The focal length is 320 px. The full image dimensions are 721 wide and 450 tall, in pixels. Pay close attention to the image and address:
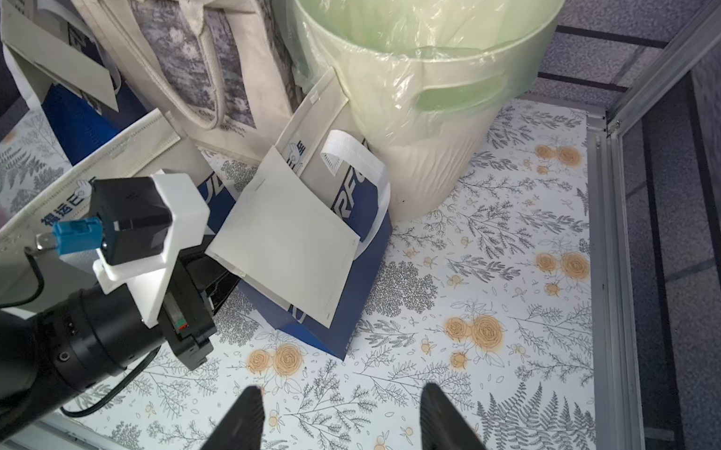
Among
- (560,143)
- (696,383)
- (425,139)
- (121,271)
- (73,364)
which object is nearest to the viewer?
(121,271)

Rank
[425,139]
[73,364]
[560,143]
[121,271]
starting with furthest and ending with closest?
[560,143] > [425,139] > [73,364] > [121,271]

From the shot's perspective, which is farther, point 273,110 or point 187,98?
point 187,98

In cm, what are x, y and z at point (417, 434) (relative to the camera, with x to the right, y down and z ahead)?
(7.0, 24.5, 40.5)

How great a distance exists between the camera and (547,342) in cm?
45.7

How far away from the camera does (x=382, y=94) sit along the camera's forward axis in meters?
0.269

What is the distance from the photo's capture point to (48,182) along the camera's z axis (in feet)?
1.798

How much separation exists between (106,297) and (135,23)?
0.412 metres

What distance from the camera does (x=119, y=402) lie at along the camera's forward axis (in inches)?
16.01

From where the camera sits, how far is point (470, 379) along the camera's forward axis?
0.434 meters

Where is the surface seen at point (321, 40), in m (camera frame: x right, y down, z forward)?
(-0.036, -0.155, 0.281)

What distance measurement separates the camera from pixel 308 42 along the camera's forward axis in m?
0.299

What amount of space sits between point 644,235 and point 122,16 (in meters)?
0.840

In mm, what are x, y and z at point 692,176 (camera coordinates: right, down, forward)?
(467, -65, 483)

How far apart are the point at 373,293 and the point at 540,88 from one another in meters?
0.523

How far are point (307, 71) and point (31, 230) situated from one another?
0.275 m

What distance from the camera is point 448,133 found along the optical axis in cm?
32.8

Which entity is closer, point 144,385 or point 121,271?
point 121,271

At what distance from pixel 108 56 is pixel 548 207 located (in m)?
0.752

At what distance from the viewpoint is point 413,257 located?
502 mm

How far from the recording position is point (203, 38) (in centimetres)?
34.7

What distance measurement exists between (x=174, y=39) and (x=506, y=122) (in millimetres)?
576
